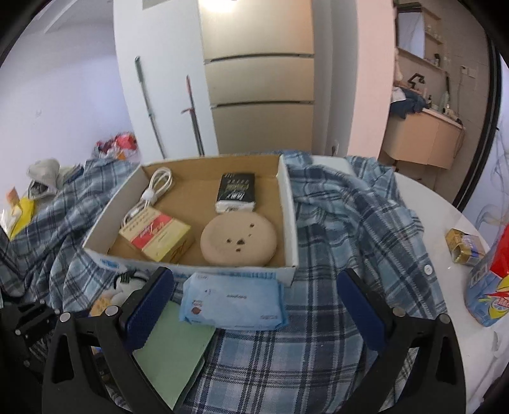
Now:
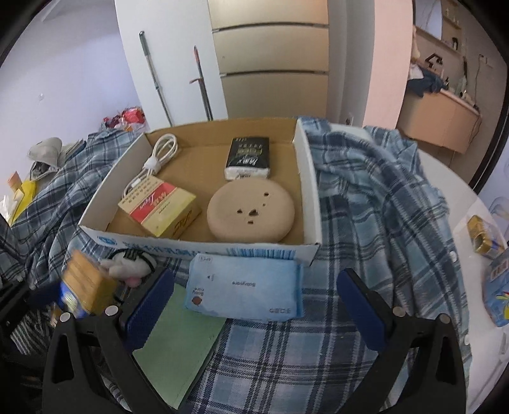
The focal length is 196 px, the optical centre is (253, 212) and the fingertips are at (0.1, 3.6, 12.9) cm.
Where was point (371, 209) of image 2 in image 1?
[346, 234]
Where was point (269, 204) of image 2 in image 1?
[254, 234]
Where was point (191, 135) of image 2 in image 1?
[184, 169]
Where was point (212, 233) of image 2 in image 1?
[205, 259]
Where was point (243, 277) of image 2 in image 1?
[236, 291]
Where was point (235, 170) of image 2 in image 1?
[224, 204]
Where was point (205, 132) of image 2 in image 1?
[197, 168]
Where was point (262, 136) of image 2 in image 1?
[248, 172]
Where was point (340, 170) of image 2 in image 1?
[318, 201]
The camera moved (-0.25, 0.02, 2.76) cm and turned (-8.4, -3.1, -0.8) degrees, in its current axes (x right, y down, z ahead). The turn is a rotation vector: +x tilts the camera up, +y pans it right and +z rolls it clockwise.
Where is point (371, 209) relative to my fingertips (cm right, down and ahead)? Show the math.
In image 1: (346, 234)
Lens distortion: too large to triangulate
Depth by eye ≈ 17.2 cm
Right of the camera ≈ 11.8 cm
Down from the camera ≈ -0.3 cm
From the fingertips = (right, down, depth) - fingertips = (11.8, -0.3, 17.2) - (0.1, 3.6, 12.9) = (11.7, -3.9, 4.3) cm
Between the fingers? no
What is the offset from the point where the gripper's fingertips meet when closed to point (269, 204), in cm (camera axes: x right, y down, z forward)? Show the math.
In image 1: (254, 234)
Lens distortion: small
With the camera's turn undone = (254, 234) rotated by (8.4, 3.1, 0.8) degrees = (264, 205)
Shift in x = 264 - 269 = -5 px, too small to triangulate
Depth by eye ≈ 17.6 cm
Right of the camera = (x - centre x) * depth / focal length = (269 - 253) * 17.6 / 196 = 1.4 cm
Down from the camera = (y - centre y) * depth / focal length = (204 - 212) * 17.6 / 196 = -0.7 cm
From the fingertips = (right, down, depth) - fingertips = (1.4, -0.7, 17.6) - (0.1, 3.6, 12.9) = (1.3, -4.3, 4.7) cm
Between the fingers? no
